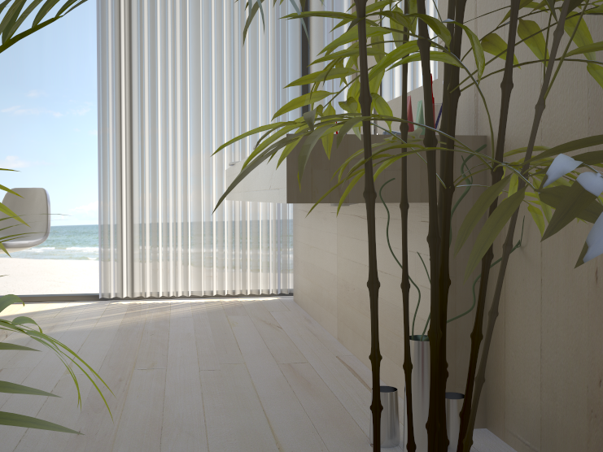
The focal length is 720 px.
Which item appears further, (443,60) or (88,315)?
(88,315)

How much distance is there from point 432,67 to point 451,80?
159 cm

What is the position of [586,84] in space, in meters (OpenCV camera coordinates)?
(0.56, -0.28, 1.43)

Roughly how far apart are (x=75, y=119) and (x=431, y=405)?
14217 mm

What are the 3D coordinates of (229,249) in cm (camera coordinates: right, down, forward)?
(-43, 14, 430)

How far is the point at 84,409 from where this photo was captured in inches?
82.4

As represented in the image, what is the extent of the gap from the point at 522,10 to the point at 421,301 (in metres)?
0.81

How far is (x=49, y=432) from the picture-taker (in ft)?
6.18

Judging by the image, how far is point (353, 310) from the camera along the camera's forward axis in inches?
110

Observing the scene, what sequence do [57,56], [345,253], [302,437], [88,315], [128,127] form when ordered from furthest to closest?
[57,56] > [128,127] > [88,315] > [345,253] > [302,437]

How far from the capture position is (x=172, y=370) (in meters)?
2.56

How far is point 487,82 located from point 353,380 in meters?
1.09

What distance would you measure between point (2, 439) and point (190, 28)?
9.68 feet

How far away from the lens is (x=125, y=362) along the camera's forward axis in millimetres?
2678

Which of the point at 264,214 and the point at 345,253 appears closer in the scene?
the point at 345,253

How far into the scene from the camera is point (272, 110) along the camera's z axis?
4324 millimetres

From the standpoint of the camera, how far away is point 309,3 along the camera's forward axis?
173 inches

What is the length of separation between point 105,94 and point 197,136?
0.58 metres

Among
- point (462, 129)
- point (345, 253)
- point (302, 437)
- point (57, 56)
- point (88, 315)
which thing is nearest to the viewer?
point (302, 437)

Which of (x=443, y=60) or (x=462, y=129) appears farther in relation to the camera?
(x=462, y=129)

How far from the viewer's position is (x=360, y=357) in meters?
2.70

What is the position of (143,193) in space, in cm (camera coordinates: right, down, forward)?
(-92, -19, 417)

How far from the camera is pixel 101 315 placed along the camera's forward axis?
12.4ft
